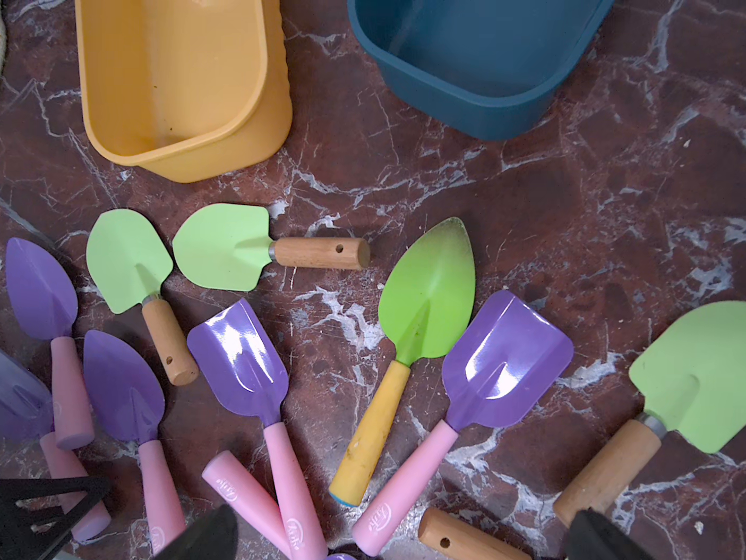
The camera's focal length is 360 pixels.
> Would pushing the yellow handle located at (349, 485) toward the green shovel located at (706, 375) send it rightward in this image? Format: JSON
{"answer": "yes"}
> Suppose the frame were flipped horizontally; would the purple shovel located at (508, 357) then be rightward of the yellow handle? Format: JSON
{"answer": "no"}
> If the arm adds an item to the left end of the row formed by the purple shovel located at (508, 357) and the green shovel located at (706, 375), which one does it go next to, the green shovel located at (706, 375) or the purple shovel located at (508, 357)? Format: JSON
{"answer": "the purple shovel"}
